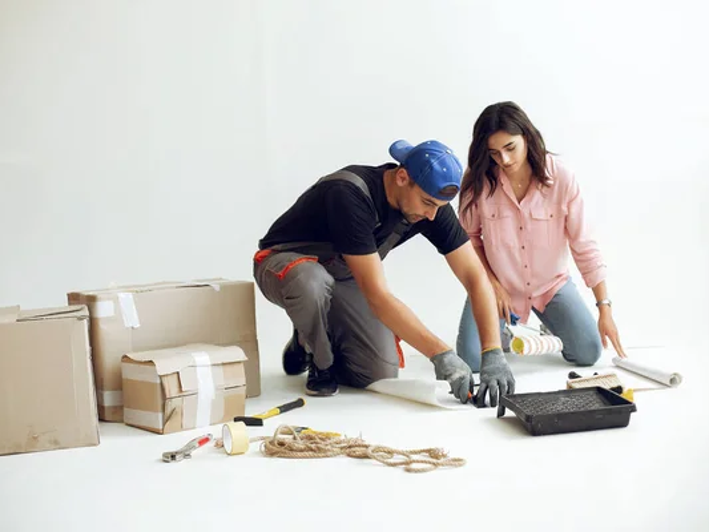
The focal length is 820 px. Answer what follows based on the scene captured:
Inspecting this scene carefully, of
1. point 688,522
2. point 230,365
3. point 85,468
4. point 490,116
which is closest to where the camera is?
point 688,522

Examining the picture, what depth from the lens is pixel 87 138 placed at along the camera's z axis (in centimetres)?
409

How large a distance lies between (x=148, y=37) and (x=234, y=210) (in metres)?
0.97

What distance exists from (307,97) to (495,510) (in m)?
2.85

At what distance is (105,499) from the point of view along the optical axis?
6.57 ft

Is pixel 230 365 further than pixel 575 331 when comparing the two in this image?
No

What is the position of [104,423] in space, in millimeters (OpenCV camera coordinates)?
(-837, 527, 2734)

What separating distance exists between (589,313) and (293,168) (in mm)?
1677

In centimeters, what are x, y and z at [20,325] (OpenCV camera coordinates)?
(-95, 17, 233)

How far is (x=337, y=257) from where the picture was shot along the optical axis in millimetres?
3143

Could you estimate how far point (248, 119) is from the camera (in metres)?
4.23

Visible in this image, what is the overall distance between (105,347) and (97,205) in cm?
158

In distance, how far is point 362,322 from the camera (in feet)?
10.4

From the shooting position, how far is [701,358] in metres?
3.54

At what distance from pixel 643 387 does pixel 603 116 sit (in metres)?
2.06

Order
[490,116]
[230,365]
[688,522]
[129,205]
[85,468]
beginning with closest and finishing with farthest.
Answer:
[688,522] < [85,468] < [230,365] < [490,116] < [129,205]

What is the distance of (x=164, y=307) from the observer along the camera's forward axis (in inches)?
112

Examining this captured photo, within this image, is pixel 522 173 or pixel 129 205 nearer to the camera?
pixel 522 173

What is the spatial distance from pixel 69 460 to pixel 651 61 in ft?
12.5

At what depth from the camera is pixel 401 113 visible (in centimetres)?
434

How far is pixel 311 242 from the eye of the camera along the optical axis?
3102 mm

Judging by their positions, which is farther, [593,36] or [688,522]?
[593,36]

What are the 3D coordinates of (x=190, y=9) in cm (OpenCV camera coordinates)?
(-84, -131, 417)
